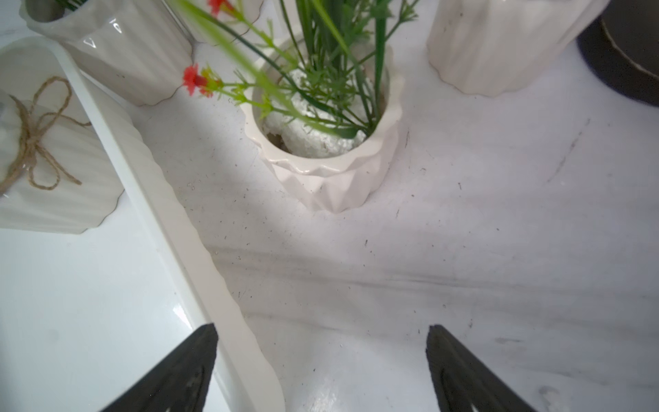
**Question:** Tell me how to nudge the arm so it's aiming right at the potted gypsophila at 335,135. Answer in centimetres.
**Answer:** 0.7 cm to the right and 6.5 cm up, then it's aligned.

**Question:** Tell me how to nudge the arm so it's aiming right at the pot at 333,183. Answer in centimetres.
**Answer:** 0.6 cm to the right and 4.2 cm up, then it's aligned.

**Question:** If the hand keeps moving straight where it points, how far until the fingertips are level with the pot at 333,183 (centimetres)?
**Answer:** 5.3 cm along the approach axis.

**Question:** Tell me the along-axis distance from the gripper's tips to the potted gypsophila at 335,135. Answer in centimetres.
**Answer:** It's 6.1 cm.

